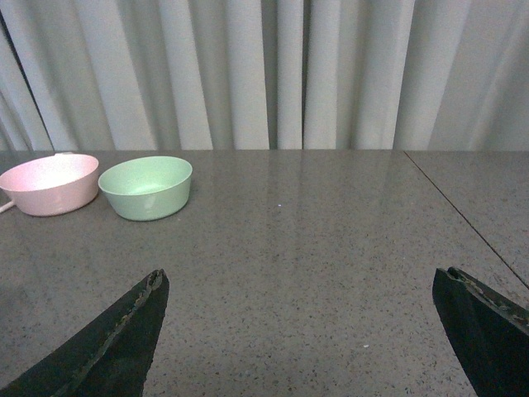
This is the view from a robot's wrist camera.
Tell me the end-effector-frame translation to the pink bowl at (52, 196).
Left 27.2 cm, then down 12.7 cm, then forward 27.7 cm.

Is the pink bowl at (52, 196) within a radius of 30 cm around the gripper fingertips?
No.

